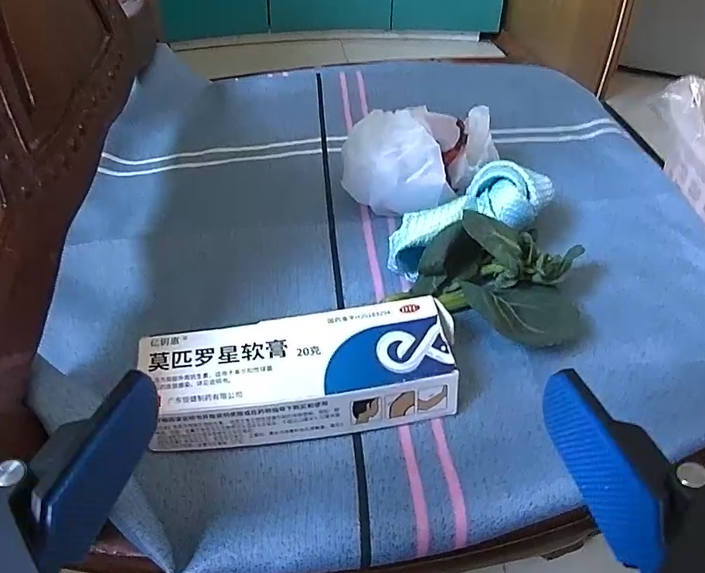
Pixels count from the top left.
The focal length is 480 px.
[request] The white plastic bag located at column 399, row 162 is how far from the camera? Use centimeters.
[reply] Around 24.4 centimeters.
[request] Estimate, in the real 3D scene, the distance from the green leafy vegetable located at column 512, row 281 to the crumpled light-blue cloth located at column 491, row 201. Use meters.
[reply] Looks like 0.043 meters.
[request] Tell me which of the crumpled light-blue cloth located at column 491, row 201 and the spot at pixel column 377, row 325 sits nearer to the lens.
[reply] The spot at pixel column 377, row 325, it seems.
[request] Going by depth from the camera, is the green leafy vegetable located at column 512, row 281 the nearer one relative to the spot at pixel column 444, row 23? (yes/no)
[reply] yes
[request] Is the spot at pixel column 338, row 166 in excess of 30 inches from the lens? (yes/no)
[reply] no
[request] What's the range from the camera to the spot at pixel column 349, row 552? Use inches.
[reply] It's about 5.9 inches away.
